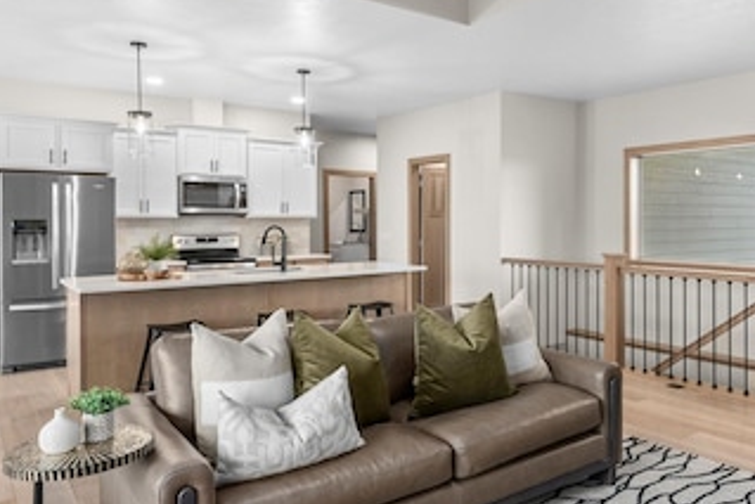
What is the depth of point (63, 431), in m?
1.853
